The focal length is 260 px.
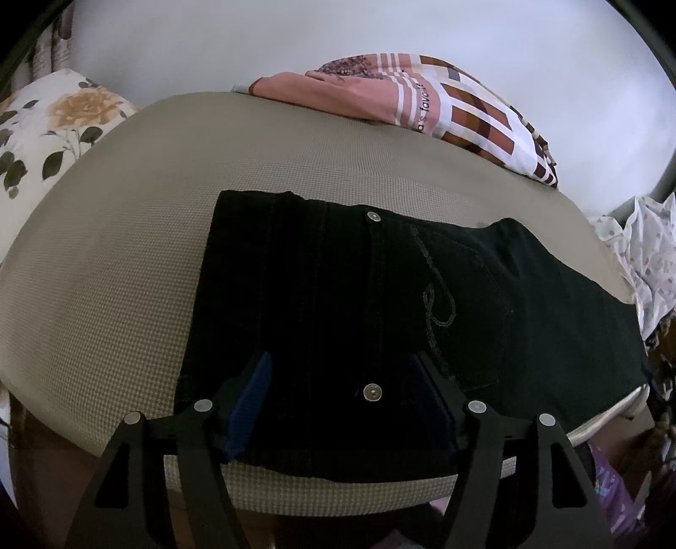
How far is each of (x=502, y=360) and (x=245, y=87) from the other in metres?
0.582

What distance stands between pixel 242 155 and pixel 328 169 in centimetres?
9.9

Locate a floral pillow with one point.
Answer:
(55, 123)

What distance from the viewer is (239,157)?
9.80 inches

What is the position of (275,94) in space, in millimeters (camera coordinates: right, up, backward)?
(-114, 347, -368)

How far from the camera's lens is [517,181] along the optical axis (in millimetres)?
412

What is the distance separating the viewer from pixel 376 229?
0.164 m

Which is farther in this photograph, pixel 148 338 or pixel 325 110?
pixel 325 110

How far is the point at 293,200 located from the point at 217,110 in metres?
0.335

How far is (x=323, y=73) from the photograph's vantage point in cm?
34.6

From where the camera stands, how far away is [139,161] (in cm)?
22.1

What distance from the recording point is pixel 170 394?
118 millimetres

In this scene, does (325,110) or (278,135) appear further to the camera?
(325,110)

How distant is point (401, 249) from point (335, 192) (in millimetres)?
113

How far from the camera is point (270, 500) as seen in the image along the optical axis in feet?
0.325

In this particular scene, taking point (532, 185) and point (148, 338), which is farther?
point (532, 185)

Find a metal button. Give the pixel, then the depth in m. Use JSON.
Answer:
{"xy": [373, 392], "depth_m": 0.121}

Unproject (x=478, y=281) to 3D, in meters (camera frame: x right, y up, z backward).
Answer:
(0.104, 0.004, -0.174)

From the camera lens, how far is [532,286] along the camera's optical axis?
0.638ft
